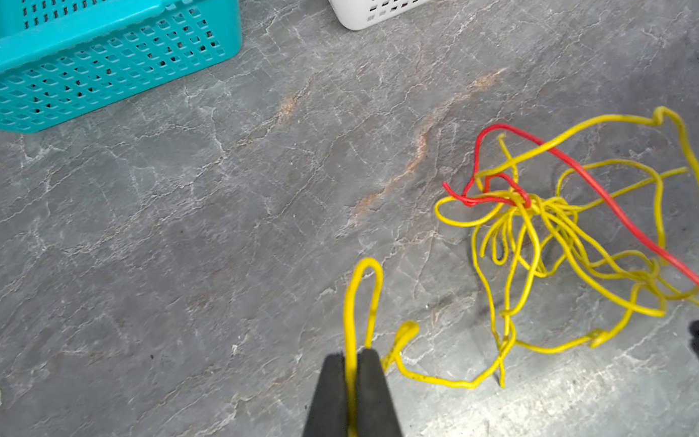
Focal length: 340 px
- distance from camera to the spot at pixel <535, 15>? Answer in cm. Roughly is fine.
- 29 centimetres from the camera.
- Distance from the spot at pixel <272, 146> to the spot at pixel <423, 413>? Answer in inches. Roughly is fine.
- Close to 8 inches.
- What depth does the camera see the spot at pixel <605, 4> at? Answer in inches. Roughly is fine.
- Estimated at 11 inches.
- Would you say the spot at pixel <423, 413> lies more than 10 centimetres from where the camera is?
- Yes
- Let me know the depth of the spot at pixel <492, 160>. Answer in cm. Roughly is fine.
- The camera is 26 centimetres from the spot at pixel <492, 160>.
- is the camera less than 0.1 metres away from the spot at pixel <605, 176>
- No
